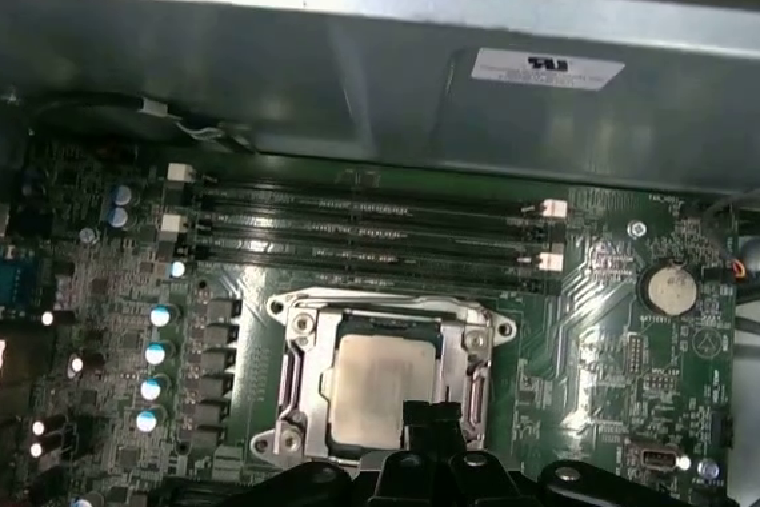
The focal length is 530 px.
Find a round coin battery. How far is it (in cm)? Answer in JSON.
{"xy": [671, 286], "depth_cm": 21.3}
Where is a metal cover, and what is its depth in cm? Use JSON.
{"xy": [480, 383], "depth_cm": 21.0}
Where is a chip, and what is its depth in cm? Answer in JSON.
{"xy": [383, 370], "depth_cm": 20.7}
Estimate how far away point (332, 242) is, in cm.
21.7
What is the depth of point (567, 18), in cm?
7.4
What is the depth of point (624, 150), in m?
0.171
